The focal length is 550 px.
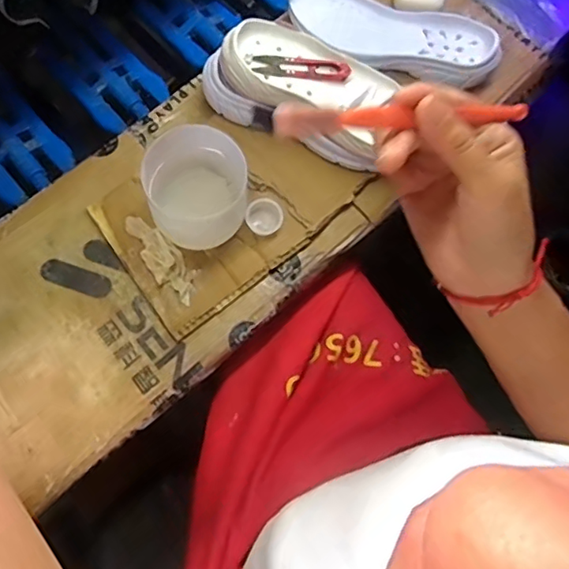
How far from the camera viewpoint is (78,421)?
0.50 meters

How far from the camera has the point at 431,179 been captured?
32.5cm

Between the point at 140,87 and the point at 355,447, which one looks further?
the point at 140,87

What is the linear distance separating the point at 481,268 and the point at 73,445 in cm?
37.2

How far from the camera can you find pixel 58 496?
1.602ft

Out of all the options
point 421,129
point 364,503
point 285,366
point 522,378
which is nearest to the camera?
point 421,129

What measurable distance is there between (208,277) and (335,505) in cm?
26.7

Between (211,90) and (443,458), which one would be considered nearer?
(443,458)

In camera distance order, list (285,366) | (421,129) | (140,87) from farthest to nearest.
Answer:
(140,87) → (285,366) → (421,129)

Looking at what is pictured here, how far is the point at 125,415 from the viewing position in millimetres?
507

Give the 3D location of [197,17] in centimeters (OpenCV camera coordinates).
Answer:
(-11.2, -34.7, 66.9)

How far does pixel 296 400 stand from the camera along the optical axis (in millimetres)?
569

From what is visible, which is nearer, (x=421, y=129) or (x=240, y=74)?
(x=421, y=129)

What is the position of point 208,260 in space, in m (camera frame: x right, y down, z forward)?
(-0.075, -0.025, 0.538)

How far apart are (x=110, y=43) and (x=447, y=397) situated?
565 mm

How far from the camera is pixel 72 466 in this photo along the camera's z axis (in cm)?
48.9

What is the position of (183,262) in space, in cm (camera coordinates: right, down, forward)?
(-9.9, -2.2, 53.4)

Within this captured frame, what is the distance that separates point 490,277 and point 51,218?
1.373 feet

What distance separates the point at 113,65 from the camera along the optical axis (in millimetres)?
640

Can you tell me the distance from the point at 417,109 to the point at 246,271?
11.97 inches

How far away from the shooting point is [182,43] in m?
0.67

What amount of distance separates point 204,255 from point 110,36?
1.101 ft

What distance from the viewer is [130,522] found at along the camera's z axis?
63.1 centimetres
